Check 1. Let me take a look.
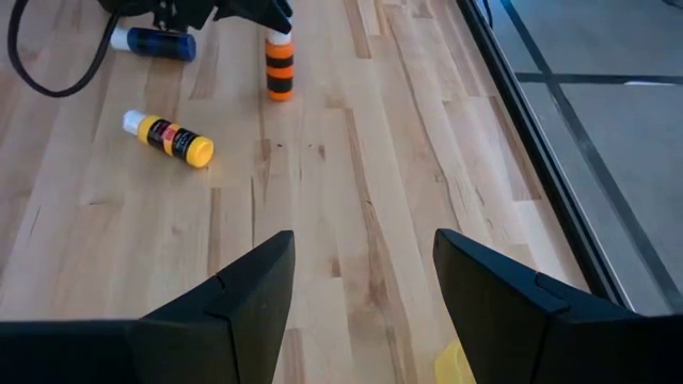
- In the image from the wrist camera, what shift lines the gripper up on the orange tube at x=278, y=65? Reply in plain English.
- Approximately 8.3 centimetres left and 4.8 centimetres up.
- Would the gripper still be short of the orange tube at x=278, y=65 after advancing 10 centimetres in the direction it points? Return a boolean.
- True
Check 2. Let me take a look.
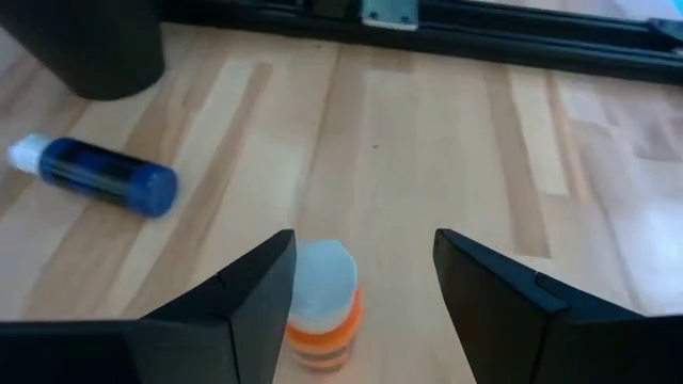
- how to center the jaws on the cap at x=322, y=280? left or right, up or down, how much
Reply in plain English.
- Correction is 1.6 centimetres left and 0.7 centimetres down.
